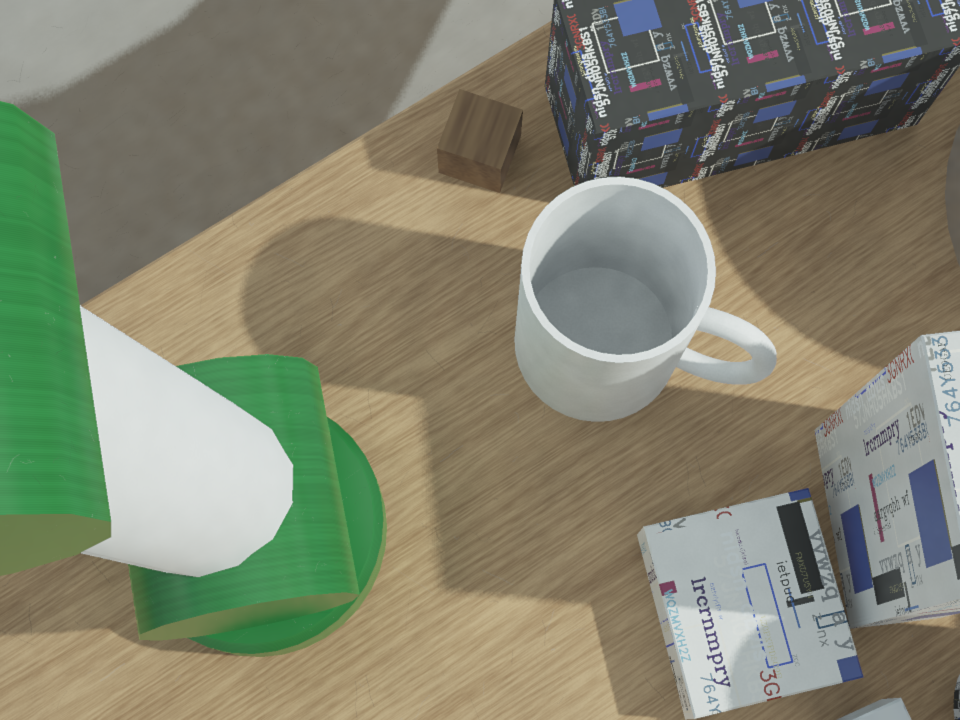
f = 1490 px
<question>What depth does the camera see the box at [748, 604] at? Tell me briefly.</question>
<answer>It's 63.4cm away.</answer>
<question>between the surface at [299, 568] and the surface at [526, 711] which is further from camera
Tell me briefly.</question>
<answer>The more distant is the surface at [526, 711].</answer>
<question>Does the cube at [479, 140] lie beyond 90cm of the camera?</question>
<answer>no</answer>
<question>I'm checking: the mug at [622, 301] further than 100cm from the camera?</question>
<answer>no</answer>
<question>At what distance from the camera does the surface at [80, 447] appear? Tell me briefly.</question>
<answer>I'd estimate 31.5cm.</answer>
<question>Checking: how far is the surface at [247, 475] from my camera right now? Tell me briefly.</question>
<answer>That's 48.9cm.</answer>
<question>Need depth of the surface at [552, 507] from the camera. Tell me briefly.</question>
<answer>That's 67.3cm.</answer>
